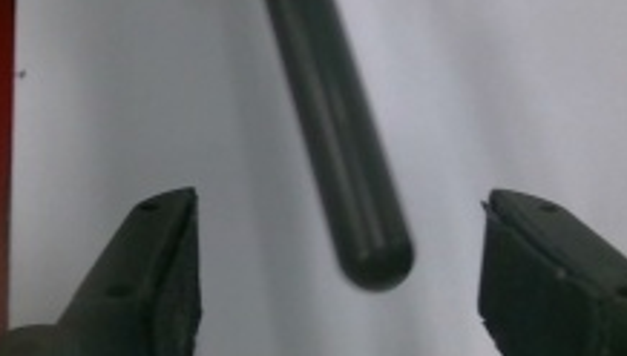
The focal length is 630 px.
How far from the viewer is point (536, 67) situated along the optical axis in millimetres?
168

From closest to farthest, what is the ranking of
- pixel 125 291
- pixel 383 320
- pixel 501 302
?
pixel 125 291 < pixel 501 302 < pixel 383 320

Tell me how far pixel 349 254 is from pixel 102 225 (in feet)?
0.33

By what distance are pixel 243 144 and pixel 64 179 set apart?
0.05 m

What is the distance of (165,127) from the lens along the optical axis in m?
0.17

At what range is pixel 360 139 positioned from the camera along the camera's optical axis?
0.10 meters

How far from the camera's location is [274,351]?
163 mm

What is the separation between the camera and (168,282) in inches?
3.13

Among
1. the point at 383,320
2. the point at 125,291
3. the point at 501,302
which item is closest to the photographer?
the point at 125,291

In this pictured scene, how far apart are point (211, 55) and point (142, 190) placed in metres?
0.04

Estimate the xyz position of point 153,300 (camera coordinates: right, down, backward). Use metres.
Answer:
(-0.019, 0.015, -0.073)

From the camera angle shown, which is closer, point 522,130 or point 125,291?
point 125,291

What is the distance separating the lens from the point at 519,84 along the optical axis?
0.17 meters

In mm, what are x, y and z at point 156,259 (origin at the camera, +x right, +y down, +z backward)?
(-20, 11, -80)

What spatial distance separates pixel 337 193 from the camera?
0.316ft

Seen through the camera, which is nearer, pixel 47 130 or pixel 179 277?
pixel 179 277

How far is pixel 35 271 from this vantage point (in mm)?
171

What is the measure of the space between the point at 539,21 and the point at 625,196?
0.05 meters

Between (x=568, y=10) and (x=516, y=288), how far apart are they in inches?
4.25

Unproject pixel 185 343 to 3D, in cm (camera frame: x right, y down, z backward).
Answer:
(-1.8, 2.4, -8.7)

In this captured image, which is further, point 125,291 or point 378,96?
point 378,96

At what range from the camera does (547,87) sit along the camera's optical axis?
16.7 centimetres

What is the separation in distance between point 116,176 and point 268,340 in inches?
2.45
